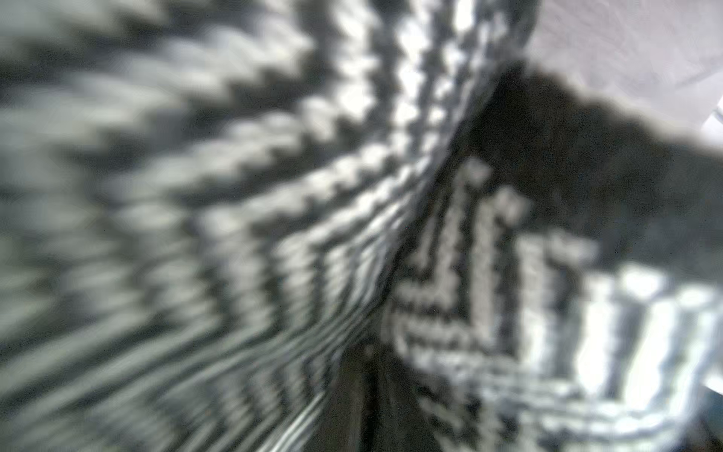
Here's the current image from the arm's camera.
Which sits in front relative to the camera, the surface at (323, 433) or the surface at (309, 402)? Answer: the surface at (323, 433)
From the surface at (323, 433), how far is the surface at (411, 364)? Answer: ~1.8 in
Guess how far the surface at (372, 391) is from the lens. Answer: ~3.2 in
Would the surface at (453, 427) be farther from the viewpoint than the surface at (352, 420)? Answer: yes
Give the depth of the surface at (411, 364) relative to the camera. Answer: ~3.7 in
